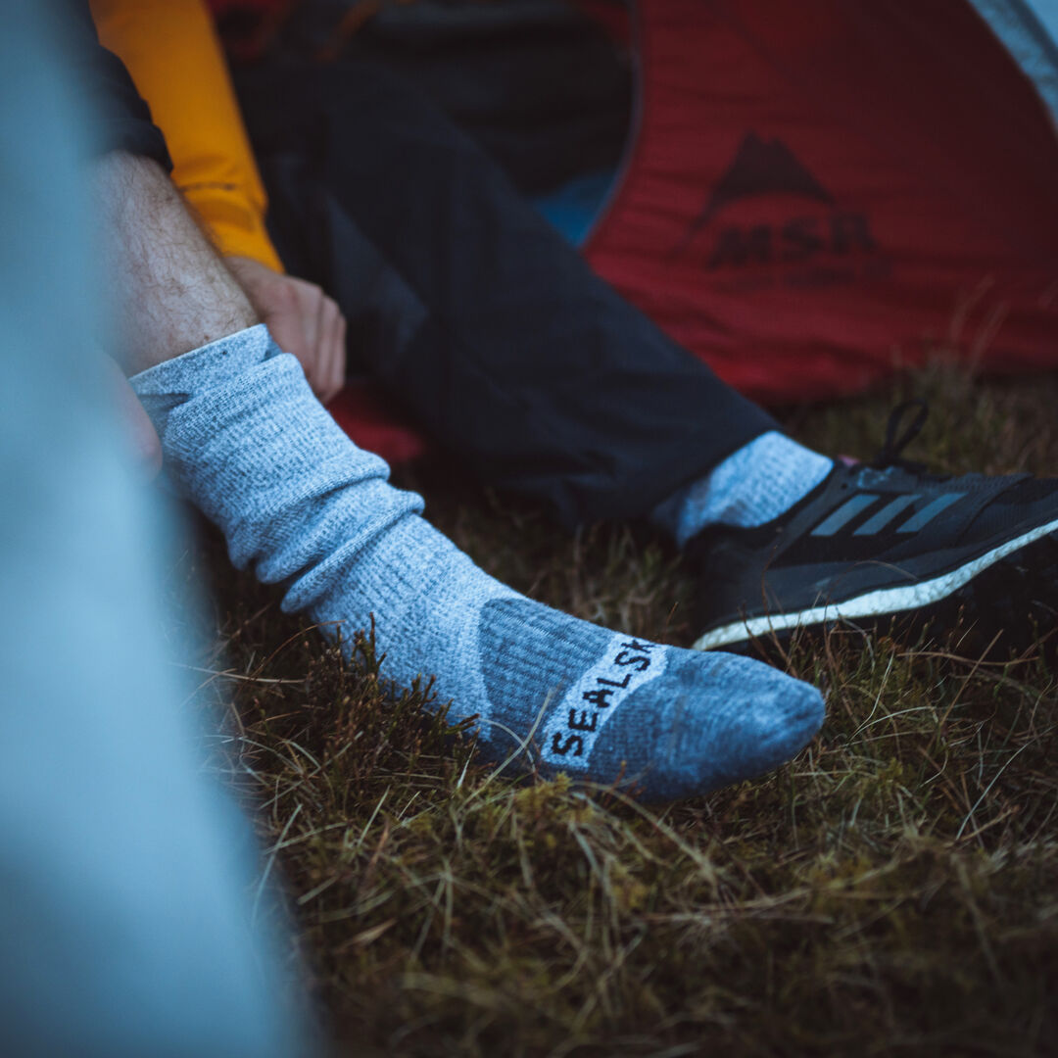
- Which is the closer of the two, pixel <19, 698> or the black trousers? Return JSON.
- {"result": "pixel <19, 698>"}
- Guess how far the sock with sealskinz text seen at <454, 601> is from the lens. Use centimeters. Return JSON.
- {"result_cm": 63.5}
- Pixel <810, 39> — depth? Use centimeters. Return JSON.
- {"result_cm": 95.5}
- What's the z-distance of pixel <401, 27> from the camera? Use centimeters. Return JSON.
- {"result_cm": 117.8}
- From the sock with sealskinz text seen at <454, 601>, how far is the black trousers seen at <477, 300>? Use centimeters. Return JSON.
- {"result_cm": 24.9}
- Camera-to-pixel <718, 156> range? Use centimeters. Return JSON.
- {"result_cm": 95.7}
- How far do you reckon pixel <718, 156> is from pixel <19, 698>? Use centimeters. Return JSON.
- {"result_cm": 72.9}
